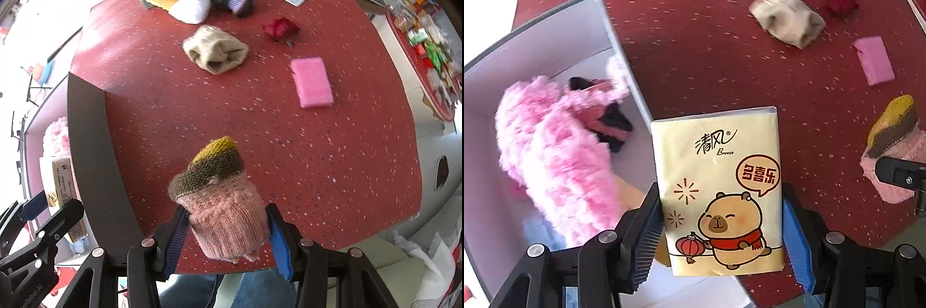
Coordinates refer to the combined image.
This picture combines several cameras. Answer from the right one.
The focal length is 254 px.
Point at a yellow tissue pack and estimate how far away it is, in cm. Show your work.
Position in the image: (717, 191)
Edges: (660, 199), (781, 189)
Size in the image = √((781 - 660)² + (199 - 189)²) = 121 px
Real size ≈ 4.6 cm
Depth = focal length · real size / size in the image = 254 · 4.6 / 121 = 9.7 cm
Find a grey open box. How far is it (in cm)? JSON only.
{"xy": [526, 31], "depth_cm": 15.1}
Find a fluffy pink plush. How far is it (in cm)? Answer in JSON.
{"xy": [554, 151], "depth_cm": 13.9}
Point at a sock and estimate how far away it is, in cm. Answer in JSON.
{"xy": [894, 146], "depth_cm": 14.6}
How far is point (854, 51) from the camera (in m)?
0.309
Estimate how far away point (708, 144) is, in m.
0.092
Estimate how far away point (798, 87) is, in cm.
27.6
